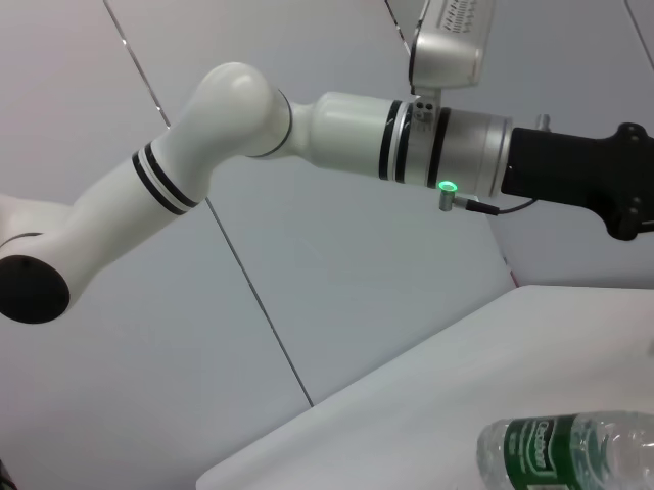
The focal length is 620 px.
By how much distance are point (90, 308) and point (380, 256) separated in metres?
0.430

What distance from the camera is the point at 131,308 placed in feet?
2.851

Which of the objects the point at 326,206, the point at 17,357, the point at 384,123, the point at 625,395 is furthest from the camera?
the point at 326,206

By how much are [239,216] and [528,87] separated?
438mm

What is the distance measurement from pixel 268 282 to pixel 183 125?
0.480 m

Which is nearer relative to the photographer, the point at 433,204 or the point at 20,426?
the point at 20,426

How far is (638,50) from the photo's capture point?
66.0 cm

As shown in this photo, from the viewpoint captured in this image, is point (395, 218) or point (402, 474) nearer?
point (402, 474)

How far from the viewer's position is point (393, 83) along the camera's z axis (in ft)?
3.245

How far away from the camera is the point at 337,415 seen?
0.845 meters

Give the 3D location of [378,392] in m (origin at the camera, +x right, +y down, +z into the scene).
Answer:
(0.062, 0.202, 0.857)

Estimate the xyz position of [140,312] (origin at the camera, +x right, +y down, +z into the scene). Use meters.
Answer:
(-0.271, 0.093, 0.872)

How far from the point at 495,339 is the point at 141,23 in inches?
25.98

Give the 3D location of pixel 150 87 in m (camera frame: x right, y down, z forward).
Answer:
(-0.259, -0.226, 0.883)

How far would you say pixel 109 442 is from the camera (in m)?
0.861

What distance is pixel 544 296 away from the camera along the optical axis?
0.918 metres

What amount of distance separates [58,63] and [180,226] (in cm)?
27.1

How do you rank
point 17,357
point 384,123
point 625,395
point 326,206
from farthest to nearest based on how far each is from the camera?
1. point 326,206
2. point 17,357
3. point 625,395
4. point 384,123

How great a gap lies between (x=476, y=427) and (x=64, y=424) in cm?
55.5

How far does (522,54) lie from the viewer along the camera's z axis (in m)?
0.800

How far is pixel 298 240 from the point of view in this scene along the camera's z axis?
0.936 m

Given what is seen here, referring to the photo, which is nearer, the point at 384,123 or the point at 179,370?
the point at 384,123

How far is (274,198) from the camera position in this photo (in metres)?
0.926
